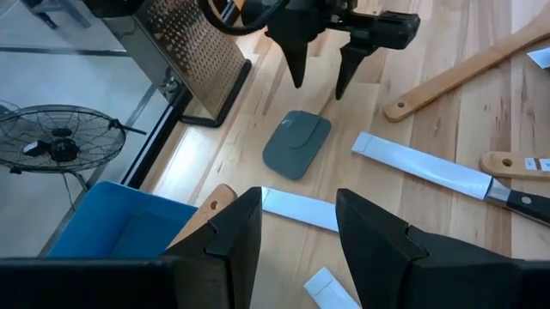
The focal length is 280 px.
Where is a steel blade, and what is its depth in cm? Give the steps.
Position in the image: (296, 209)
Edges: (297, 220), (304, 196)
Apparent size = √((304 − 297)² + (220 − 196)²) = 25 px
Real size ≈ 2.7 cm
Distance from the camera = focal length × real size ÷ apparent size = 280 × 2.7 ÷ 25 = 30.2 cm
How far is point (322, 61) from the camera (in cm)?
40.6
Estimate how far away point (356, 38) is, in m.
0.28
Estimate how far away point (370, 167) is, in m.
0.30
